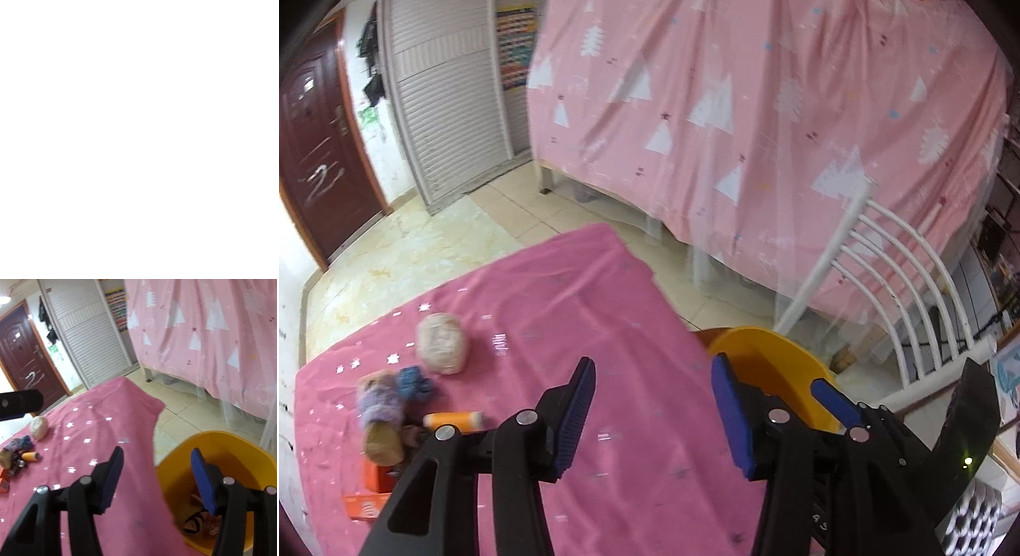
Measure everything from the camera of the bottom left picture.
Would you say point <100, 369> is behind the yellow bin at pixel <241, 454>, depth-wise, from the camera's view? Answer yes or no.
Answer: yes
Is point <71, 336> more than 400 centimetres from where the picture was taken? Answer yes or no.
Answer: no
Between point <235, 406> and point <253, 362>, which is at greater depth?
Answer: point <235, 406>
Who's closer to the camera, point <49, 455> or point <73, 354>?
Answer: point <49, 455>
